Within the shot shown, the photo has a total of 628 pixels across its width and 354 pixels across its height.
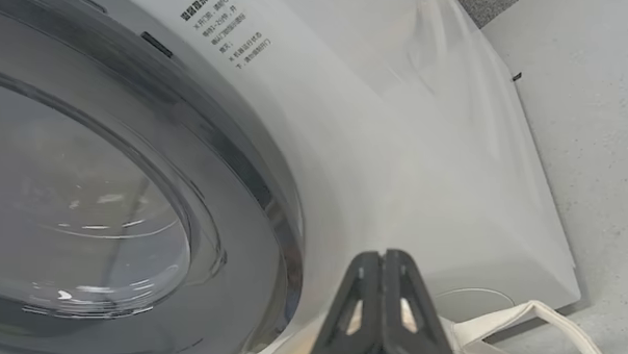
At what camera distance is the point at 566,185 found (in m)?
0.624

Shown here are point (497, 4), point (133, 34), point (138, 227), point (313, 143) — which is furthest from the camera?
point (497, 4)

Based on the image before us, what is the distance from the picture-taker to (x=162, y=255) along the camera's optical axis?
494mm

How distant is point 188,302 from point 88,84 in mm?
246

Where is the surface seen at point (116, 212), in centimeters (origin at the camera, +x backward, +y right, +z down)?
(-48.3, -17.4, 3.3)

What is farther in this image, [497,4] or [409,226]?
[497,4]

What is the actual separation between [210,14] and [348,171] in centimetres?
14.9

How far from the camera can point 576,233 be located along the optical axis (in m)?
0.572

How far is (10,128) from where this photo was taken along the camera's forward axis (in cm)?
42.3

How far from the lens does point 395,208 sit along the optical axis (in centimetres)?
41.9

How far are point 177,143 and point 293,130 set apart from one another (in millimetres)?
79

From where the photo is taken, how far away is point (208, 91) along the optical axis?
0.319 metres

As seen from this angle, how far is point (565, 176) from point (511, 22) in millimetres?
413

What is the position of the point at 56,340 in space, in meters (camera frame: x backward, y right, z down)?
(-0.553, -0.261, 0.168)

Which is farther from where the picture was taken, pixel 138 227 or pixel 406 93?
pixel 138 227

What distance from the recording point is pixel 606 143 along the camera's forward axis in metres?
0.616

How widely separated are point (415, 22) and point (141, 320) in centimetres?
39.5

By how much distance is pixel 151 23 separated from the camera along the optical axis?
12.54 inches

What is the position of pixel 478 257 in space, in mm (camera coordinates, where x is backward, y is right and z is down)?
(-460, 153, 76)

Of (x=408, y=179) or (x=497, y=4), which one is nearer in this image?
(x=408, y=179)

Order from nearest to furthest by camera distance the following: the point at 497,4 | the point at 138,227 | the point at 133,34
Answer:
the point at 133,34 < the point at 138,227 < the point at 497,4

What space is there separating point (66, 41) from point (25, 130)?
16.1cm

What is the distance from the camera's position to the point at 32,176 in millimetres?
464
